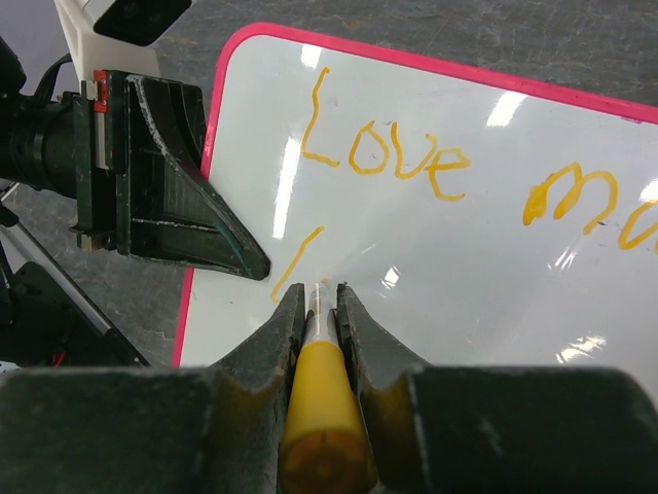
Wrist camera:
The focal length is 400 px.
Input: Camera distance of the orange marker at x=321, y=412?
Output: 2.8 inches.
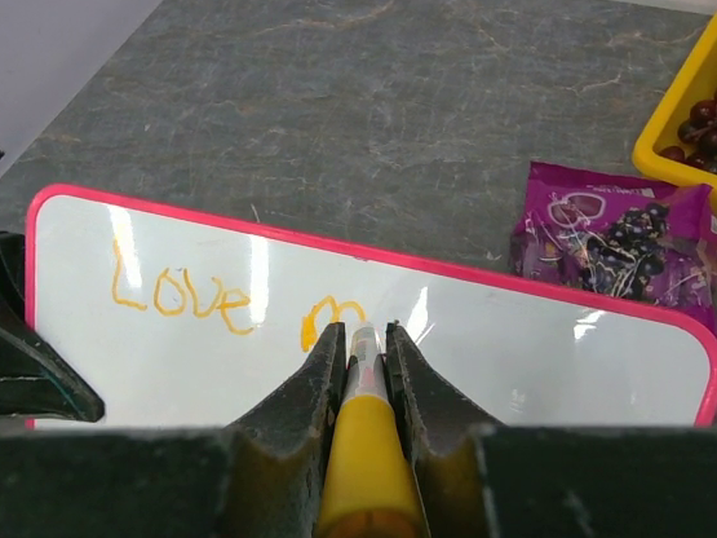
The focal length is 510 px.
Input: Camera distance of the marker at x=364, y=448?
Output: 3.1 inches.
